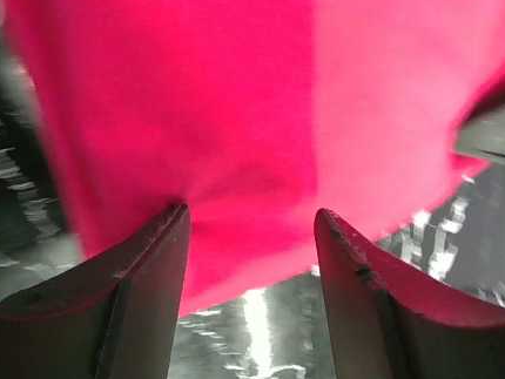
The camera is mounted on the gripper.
what is distance of the cloth near 261,52 to the camera
Close to 5.8 inches.
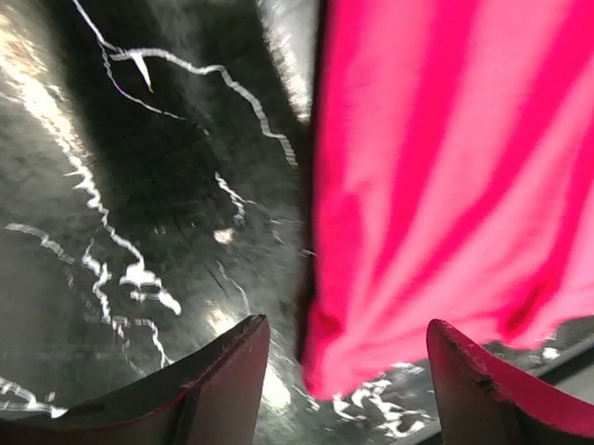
what is distance of the cloth near 520,130 to the camera
Close to 6.7 inches.
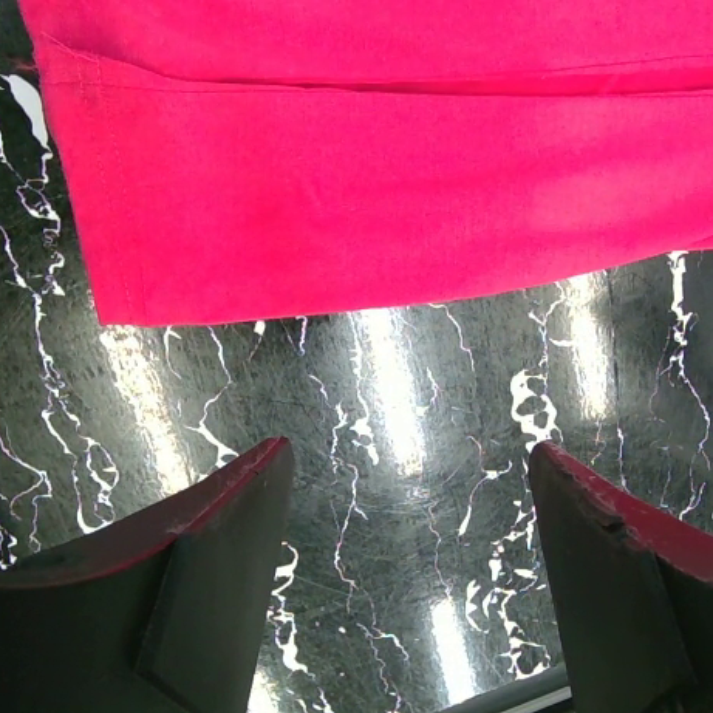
what is distance of the magenta cloth near 272,158 to the camera
Close to 9.8 inches.
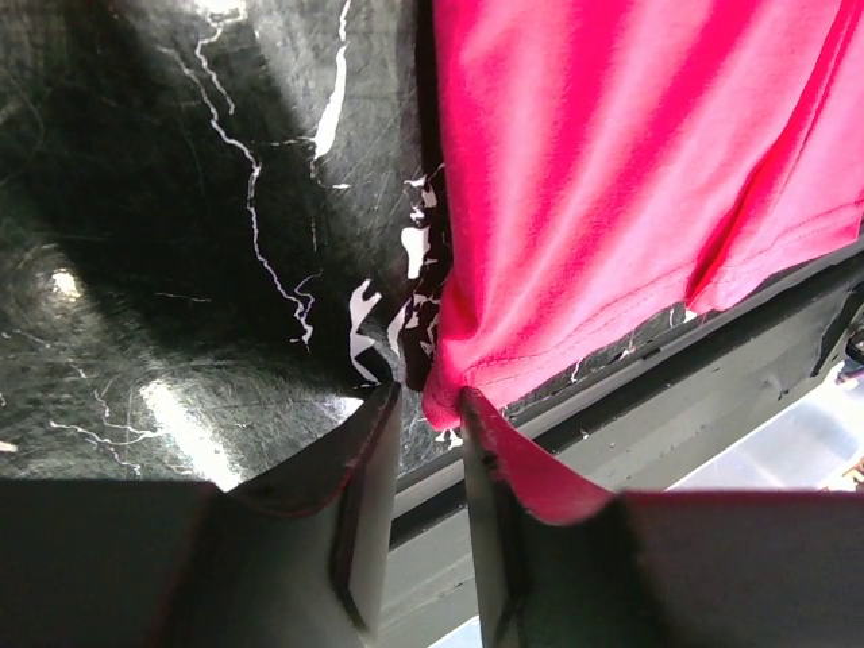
what is distance of the cloth near 652,154 to the camera
Close to 5.3 inches.
